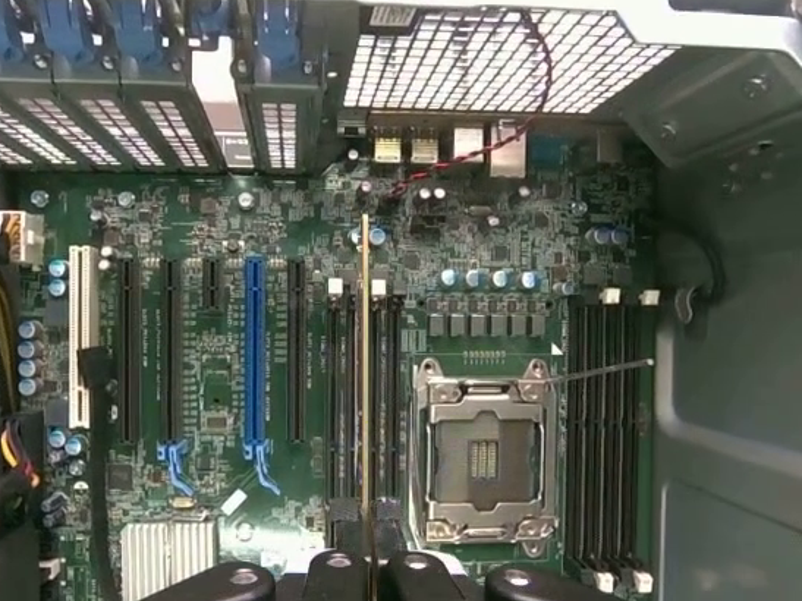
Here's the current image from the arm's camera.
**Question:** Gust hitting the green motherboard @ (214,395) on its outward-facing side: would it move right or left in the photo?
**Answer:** right

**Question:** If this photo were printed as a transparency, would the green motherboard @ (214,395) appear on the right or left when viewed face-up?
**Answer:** left

